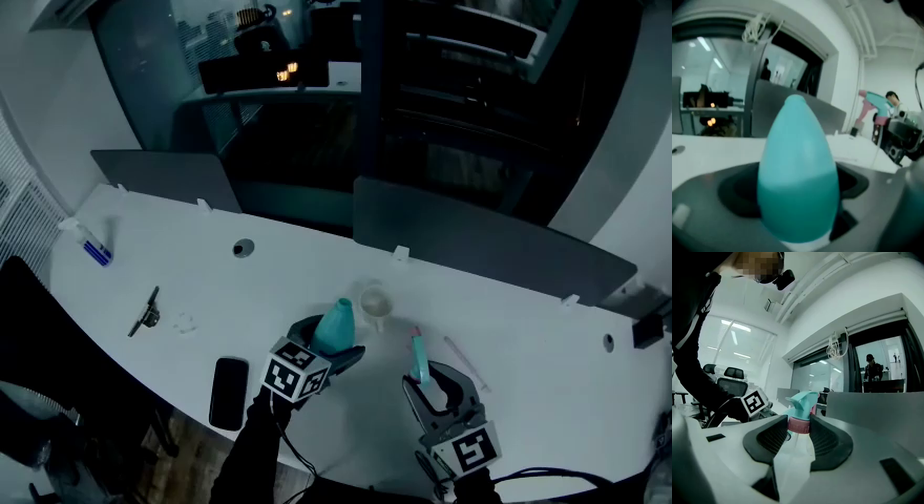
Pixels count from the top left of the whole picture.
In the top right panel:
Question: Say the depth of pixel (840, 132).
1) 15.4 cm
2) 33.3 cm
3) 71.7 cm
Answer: 3) 71.7 cm

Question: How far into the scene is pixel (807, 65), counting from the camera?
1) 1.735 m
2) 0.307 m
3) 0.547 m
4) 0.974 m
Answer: 4) 0.974 m

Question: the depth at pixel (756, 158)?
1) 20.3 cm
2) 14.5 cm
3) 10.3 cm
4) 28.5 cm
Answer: 1) 20.3 cm

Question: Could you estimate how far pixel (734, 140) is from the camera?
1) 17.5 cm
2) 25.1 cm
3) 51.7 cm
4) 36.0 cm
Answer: 2) 25.1 cm

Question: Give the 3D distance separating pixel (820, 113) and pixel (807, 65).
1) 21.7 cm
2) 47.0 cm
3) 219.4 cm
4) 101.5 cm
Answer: 4) 101.5 cm

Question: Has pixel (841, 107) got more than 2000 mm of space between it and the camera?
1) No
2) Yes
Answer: 1) No

